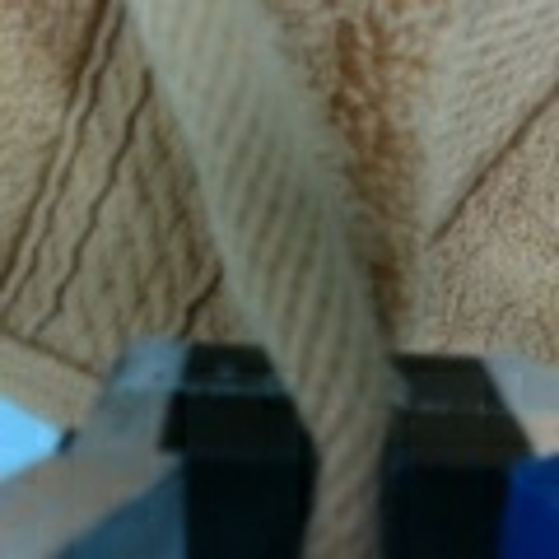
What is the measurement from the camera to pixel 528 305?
15.7 centimetres

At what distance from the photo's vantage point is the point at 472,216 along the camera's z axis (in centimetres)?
11.8

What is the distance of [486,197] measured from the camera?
0.117 m

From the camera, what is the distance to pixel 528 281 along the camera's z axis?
15.5 centimetres

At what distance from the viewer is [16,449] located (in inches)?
6.10

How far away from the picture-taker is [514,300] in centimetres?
15.5

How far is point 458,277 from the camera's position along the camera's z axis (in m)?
0.121
